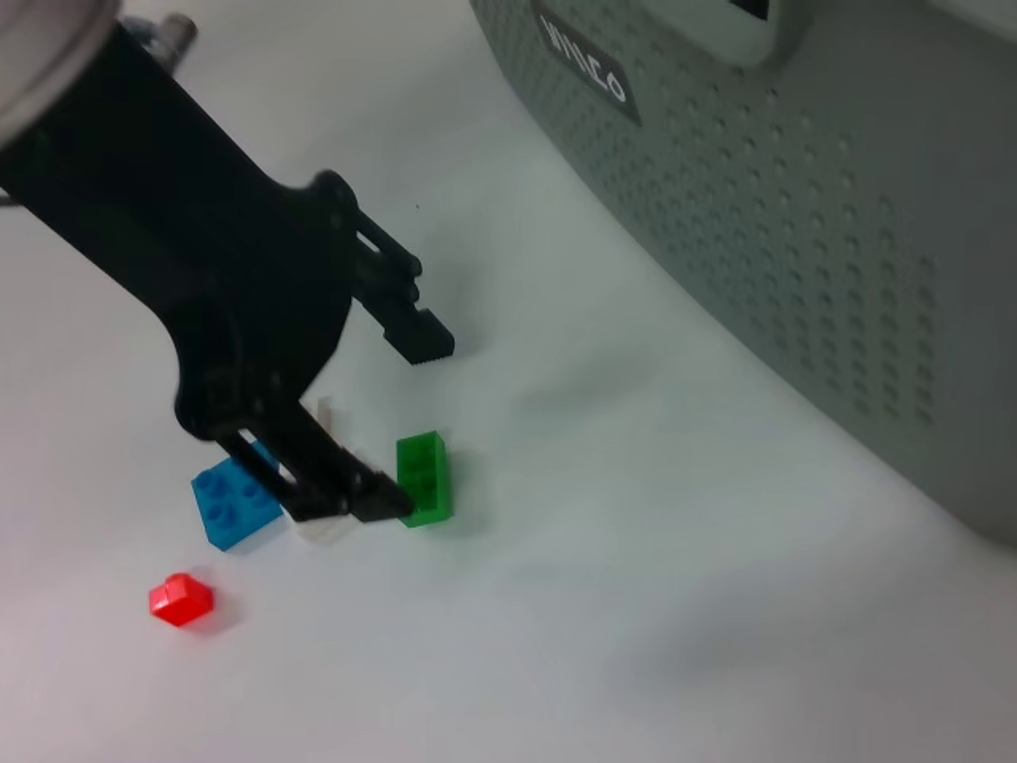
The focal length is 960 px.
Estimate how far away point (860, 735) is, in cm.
26.0
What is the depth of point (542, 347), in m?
0.358
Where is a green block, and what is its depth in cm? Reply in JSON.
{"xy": [425, 479], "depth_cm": 33.6}
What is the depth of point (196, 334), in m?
0.234
